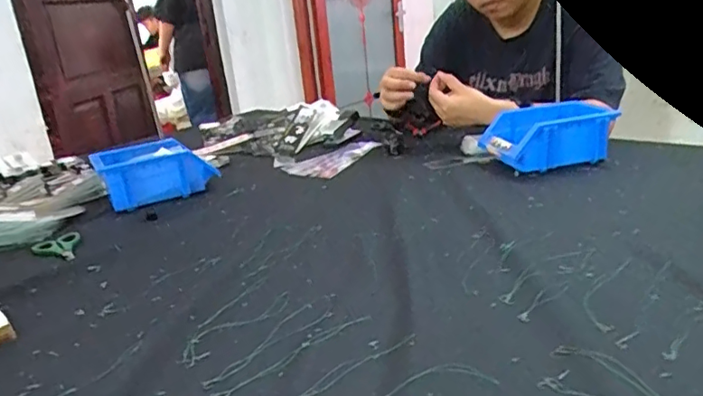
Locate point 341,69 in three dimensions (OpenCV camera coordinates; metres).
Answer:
(-0.052, -0.642, 2.766)

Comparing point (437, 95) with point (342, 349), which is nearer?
point (342, 349)

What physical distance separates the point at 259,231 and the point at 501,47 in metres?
0.769

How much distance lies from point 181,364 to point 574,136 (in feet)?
2.120

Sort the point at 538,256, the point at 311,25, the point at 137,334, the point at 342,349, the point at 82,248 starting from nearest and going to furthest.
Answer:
1. the point at 342,349
2. the point at 137,334
3. the point at 538,256
4. the point at 82,248
5. the point at 311,25

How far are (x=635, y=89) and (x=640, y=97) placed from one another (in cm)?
2.6

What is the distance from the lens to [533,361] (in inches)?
17.36

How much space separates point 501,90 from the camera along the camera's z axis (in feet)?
4.222

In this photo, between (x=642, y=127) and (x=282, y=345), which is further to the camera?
(x=642, y=127)

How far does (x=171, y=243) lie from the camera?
721mm

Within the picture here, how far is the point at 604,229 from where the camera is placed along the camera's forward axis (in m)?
0.637

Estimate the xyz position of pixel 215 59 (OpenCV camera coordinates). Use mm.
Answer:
(-626, -638, 2553)

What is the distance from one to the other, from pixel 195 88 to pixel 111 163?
1.948 meters

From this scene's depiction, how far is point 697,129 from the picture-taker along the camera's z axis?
161.9 cm

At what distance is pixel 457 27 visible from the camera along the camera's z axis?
1.273 metres

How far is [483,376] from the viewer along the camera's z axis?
0.424 m

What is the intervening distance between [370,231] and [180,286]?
9.57 inches

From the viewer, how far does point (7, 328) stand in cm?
54.6

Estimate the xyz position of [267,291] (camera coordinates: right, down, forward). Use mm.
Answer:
(-88, 99, 585)

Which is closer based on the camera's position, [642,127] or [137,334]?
[137,334]

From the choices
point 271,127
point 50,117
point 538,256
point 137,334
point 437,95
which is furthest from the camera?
point 50,117

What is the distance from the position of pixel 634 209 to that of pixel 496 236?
0.188 meters

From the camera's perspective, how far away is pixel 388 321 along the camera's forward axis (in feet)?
1.658
